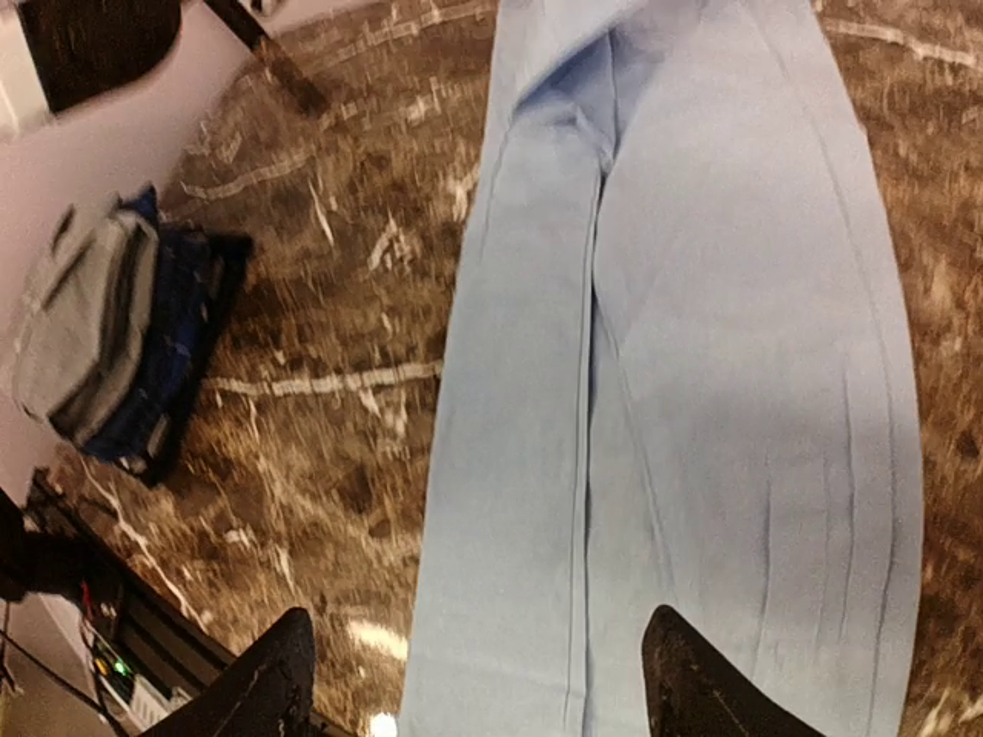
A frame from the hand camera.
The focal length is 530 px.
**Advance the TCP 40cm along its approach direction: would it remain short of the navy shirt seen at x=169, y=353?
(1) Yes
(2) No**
2

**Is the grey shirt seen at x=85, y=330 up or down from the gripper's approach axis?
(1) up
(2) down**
2

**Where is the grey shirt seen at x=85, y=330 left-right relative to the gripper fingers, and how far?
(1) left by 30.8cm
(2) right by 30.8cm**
1

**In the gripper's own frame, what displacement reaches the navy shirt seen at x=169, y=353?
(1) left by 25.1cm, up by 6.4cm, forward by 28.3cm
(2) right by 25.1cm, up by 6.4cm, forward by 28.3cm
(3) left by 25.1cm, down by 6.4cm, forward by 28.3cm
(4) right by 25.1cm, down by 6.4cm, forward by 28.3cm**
3

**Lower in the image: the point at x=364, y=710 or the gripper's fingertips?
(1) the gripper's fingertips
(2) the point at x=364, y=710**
2

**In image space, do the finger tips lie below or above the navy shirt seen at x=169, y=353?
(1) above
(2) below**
2

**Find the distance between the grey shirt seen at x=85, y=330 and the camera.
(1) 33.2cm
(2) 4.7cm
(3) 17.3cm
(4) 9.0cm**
1

